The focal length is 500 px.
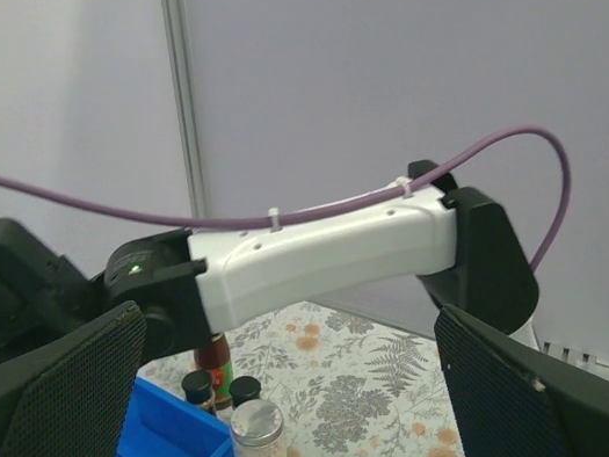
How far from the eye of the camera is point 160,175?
1.03 meters

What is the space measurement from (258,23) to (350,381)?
632 mm

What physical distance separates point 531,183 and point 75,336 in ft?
2.53

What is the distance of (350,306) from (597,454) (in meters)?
0.97

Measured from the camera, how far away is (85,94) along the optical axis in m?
0.84

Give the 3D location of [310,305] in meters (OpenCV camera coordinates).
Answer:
(0.011, 0.152, 0.979)

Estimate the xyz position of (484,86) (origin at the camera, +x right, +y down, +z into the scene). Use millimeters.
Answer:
(265, -209, 744)

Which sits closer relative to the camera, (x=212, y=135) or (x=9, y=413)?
(x=9, y=413)

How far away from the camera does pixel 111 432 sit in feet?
0.39

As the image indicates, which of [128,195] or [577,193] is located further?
[128,195]

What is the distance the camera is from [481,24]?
71.3cm

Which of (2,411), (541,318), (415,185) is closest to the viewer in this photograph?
(2,411)

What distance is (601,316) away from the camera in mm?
788

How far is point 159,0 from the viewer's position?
937 millimetres

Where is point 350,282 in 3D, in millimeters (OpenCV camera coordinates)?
(32, 37, 344)

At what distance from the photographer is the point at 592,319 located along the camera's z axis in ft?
2.62

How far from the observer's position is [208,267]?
1.003 feet

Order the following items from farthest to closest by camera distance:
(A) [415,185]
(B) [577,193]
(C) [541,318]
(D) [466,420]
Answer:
1. (C) [541,318]
2. (B) [577,193]
3. (A) [415,185]
4. (D) [466,420]

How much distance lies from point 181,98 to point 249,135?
16.5 centimetres

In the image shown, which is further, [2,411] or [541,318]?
[541,318]

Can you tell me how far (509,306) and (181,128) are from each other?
33.10 inches

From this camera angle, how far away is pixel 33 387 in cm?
8.4

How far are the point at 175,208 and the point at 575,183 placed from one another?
0.77 m
